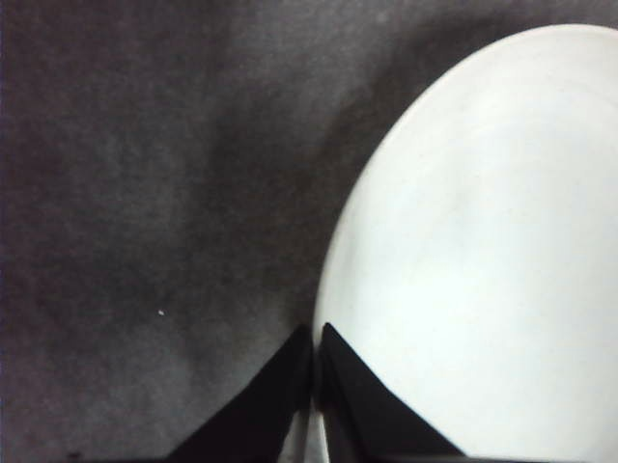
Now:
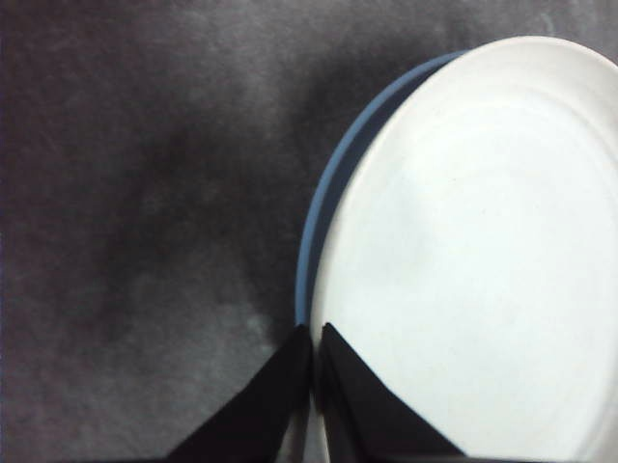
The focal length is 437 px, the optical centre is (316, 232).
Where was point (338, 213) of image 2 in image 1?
moved
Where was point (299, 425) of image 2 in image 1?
on the gripper
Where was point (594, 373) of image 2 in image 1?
out of view
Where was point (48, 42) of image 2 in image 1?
out of view
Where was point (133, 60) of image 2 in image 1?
out of view
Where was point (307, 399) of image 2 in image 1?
on the gripper
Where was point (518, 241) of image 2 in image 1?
out of view
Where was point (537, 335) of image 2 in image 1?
out of view
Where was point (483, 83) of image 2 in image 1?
out of view
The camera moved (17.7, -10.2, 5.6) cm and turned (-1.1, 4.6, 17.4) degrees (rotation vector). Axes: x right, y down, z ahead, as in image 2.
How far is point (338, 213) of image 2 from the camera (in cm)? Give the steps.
In image 1: it moved, so can't triangulate
Depth ≈ 12.2 cm
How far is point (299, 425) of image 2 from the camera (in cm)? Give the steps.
In image 1: it moves with the camera, so can't triangulate
Depth ≈ 9.9 cm
